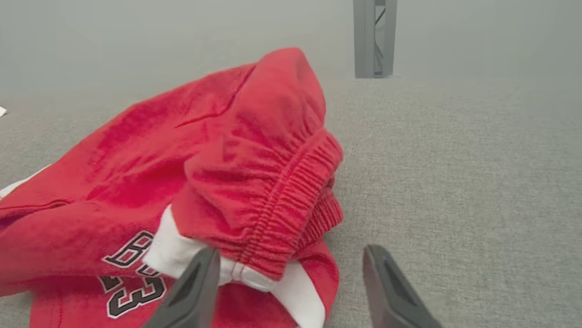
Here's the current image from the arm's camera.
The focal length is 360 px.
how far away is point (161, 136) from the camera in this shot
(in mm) 215 mm
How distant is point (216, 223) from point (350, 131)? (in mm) 186 mm
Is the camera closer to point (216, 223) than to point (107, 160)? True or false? true
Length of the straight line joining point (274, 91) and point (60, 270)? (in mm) 129 mm
